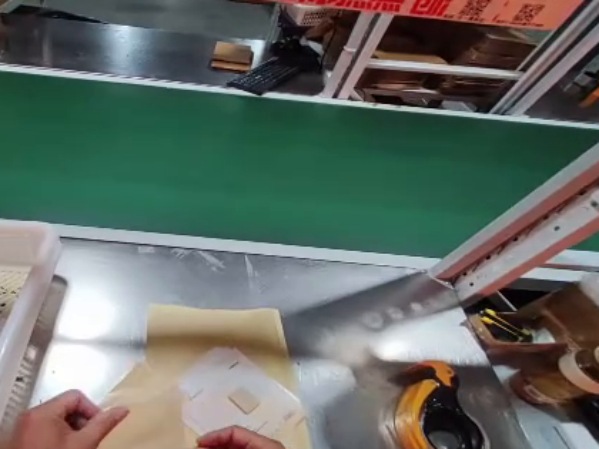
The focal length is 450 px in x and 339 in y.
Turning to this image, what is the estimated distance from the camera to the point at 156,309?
0.751 metres

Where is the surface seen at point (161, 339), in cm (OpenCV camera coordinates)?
(-23.0, 25.3, 72.0)

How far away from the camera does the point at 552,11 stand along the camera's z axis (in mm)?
508

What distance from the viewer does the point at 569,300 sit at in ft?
3.580

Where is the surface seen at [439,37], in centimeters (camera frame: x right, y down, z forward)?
(48.8, -93.1, 185.9)

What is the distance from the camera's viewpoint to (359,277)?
3.397 ft

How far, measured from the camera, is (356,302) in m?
0.981

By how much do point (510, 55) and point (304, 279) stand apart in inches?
58.15

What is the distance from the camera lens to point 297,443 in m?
0.705

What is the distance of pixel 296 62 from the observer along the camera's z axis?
1.736 metres

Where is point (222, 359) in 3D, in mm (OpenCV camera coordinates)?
(-129, 286, 725)

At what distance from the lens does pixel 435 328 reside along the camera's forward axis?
3.191 feet

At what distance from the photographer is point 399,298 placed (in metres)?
1.018
